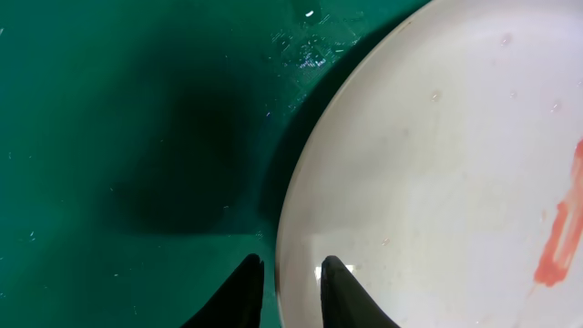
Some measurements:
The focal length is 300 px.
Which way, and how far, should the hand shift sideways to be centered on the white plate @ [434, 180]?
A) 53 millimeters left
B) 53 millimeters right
B
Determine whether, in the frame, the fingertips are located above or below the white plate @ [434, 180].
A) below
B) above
A
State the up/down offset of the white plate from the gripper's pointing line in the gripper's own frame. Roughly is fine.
19 millimeters up.
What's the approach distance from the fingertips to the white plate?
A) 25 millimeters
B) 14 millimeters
A
